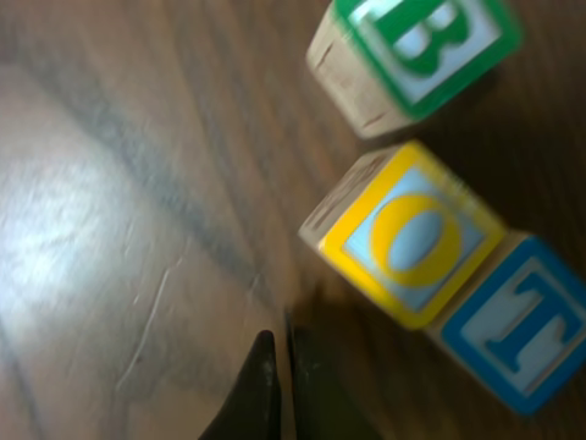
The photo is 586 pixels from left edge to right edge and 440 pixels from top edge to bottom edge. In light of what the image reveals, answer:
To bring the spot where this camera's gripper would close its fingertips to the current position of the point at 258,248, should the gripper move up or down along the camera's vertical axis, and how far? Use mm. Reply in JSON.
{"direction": "up", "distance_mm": 26}

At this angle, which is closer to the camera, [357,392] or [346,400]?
[346,400]

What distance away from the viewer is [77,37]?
0.330 feet

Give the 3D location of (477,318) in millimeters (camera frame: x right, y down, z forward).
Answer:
(40, 21, 87)

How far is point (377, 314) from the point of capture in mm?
116

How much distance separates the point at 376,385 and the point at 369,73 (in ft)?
0.28

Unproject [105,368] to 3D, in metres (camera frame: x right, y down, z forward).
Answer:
(-0.053, 0.042, 0.108)

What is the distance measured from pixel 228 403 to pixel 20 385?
3.21 inches

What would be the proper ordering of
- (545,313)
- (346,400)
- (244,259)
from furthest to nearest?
(244,259) → (545,313) → (346,400)

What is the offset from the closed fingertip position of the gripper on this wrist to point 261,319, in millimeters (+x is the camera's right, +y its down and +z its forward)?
(-4, -6, 17)

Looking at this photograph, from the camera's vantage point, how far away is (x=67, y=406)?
0.353ft

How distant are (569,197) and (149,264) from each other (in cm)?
12.2

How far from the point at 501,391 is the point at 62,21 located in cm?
13.9

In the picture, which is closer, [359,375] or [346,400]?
[346,400]

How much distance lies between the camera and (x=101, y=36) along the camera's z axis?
10.1 cm

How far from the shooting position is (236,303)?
111mm

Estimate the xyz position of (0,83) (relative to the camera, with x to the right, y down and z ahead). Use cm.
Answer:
(-7.7, -3.6, 9.9)

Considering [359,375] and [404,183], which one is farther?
[359,375]

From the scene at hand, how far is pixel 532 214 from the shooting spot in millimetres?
118

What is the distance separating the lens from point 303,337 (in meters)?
0.09

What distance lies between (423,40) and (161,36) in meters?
0.07

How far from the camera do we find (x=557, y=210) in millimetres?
119

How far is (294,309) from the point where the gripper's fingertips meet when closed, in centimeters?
2.1

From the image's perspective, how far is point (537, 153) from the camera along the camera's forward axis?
0.12 metres

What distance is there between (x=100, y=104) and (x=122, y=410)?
8.5 centimetres

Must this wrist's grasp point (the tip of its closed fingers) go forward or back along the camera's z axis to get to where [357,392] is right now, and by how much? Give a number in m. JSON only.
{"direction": "forward", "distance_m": 0.022}

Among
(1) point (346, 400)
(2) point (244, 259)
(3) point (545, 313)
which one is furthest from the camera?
(2) point (244, 259)
